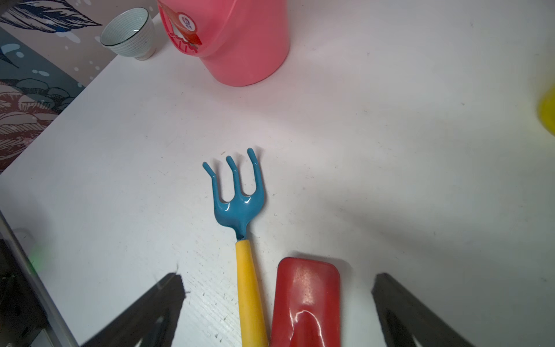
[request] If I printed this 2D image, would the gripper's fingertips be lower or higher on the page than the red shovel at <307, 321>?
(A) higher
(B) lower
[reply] A
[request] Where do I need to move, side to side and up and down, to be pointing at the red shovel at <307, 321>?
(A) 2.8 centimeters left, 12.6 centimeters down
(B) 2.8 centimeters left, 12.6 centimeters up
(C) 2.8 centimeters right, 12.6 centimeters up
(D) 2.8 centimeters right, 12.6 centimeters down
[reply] D
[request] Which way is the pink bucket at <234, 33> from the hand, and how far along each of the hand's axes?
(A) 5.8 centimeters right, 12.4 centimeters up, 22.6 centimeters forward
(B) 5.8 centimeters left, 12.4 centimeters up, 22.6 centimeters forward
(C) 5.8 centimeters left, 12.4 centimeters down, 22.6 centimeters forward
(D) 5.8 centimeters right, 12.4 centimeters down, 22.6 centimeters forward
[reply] B
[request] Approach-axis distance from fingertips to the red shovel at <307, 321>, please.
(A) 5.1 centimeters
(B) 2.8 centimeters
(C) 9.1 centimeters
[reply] A
